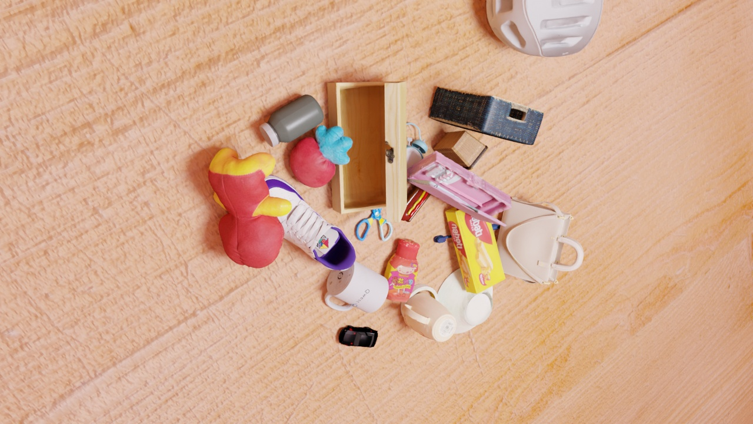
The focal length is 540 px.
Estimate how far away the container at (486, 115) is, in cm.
109.2
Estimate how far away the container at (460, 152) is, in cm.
113.6
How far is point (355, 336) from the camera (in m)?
1.150
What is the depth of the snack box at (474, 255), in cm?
123.3
